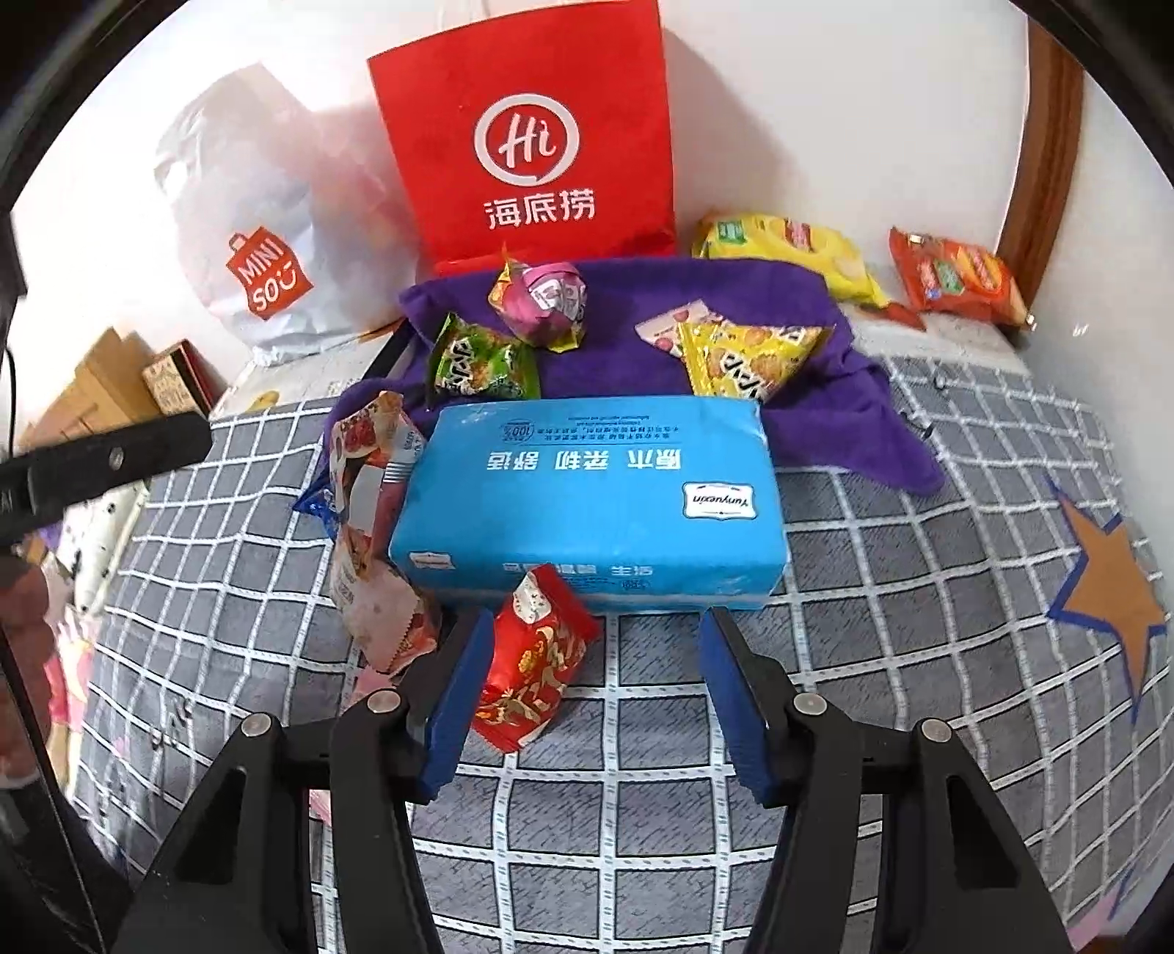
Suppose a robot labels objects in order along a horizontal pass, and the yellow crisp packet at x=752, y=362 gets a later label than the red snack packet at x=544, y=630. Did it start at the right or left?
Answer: Left.
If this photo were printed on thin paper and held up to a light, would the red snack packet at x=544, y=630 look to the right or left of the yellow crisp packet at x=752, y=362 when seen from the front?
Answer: Left.
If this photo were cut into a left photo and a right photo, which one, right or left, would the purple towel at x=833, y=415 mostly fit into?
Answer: Right.
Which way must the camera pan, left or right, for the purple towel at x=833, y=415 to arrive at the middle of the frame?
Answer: Right.
